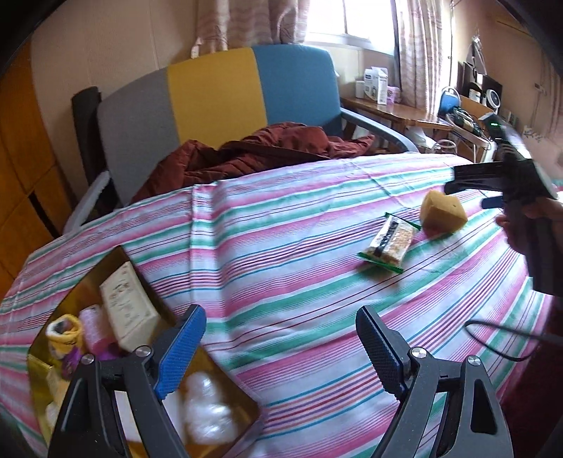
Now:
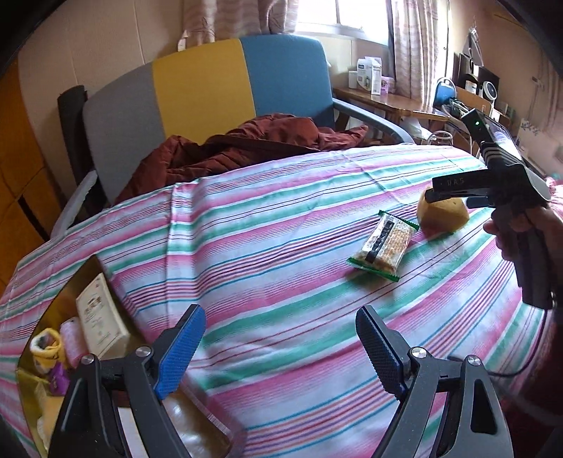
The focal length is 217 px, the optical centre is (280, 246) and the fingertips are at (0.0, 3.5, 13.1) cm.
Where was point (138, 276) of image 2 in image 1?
[161, 268]
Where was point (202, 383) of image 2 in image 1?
[226, 364]
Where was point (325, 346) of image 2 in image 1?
[338, 328]
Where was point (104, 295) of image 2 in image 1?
[132, 280]
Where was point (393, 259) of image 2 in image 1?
[398, 254]
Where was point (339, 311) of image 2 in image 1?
[350, 298]
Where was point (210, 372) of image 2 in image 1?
[233, 353]
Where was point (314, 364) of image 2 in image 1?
[329, 344]
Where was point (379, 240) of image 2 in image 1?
[385, 237]
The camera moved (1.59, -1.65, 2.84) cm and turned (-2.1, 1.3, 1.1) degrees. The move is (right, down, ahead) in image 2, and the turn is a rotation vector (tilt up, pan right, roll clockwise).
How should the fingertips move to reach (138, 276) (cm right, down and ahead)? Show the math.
Same point in image 1: (161, 268)
Lens distortion: too large to triangulate
Depth by eye ≈ 24.2 cm
Right of the camera ≈ -18.8 cm
Down from the camera ≈ 4.1 cm
Offset = (right, down, depth) - fingertips = (-18.8, 4.1, 24.2) - (0.0, 3.5, 13.1) = (-18.8, 0.6, 11.1) cm
Is that point where the fingertips would close? no
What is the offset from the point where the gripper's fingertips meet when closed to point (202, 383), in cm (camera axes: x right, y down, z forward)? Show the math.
Same point in image 1: (226, 364)
Lens distortion: too large to triangulate
Depth by eye ≈ 16.2 cm
Right of the camera ≈ -7.2 cm
Down from the camera ≈ 12.7 cm
Offset = (right, down, depth) - fingertips = (-7.2, 12.7, 16.2) - (0.0, 3.5, 13.1) = (-7.2, 9.2, 3.1) cm
Is that point where the fingertips would close? no
